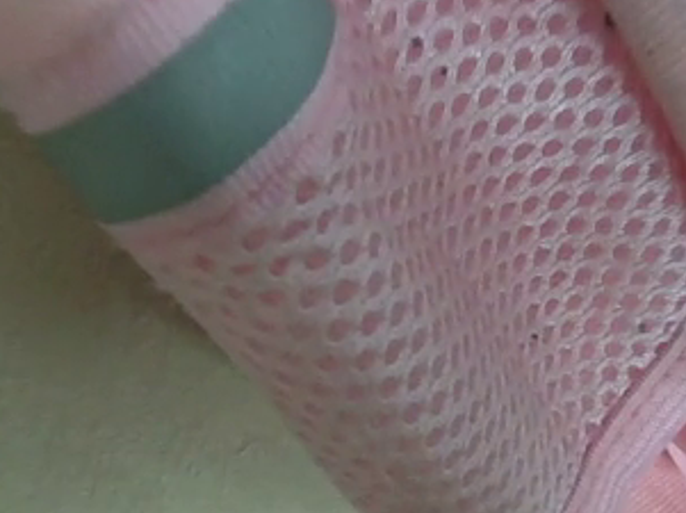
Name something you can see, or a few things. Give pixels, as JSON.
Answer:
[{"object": "mesh pocket", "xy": [482, 290]}]

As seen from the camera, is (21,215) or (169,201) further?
(21,215)

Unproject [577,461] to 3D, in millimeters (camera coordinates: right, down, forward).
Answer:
(27, 24, 105)

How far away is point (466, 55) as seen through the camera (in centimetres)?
8.3

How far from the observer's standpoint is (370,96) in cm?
7.6

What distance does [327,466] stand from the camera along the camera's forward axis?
8.9 centimetres

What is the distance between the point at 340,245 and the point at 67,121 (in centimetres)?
2.4

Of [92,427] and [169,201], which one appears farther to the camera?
[92,427]

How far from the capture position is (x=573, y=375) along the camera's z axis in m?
0.102

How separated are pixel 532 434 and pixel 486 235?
0.023 meters

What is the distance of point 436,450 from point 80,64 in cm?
4.9

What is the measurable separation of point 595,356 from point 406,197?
3.7 cm

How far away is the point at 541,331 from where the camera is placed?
97mm

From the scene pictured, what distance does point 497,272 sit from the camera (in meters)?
0.092

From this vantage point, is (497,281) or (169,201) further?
(497,281)

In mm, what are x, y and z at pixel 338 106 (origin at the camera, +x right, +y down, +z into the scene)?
(-1, -12, 71)

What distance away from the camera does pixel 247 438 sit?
12.8 cm

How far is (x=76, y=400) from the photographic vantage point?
112 mm
